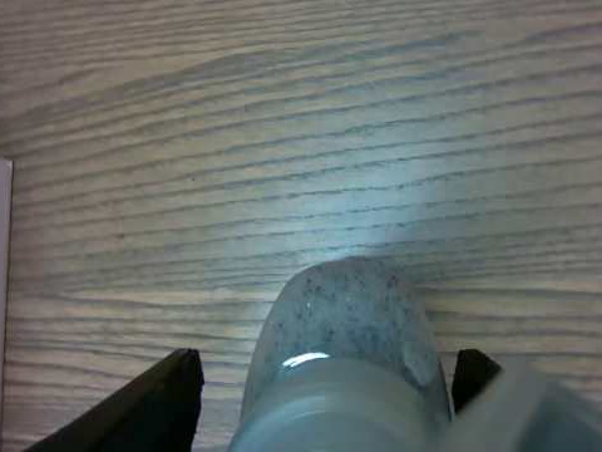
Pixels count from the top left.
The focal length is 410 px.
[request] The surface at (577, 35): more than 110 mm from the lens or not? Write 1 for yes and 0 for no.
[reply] 1
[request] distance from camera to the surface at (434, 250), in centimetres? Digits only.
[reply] 18.3
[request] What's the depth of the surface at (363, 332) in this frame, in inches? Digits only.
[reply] 4.5
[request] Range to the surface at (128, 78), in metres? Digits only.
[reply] 0.219
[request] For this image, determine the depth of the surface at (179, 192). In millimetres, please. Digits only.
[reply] 208
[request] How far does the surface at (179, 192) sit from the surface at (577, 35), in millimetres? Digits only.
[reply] 203
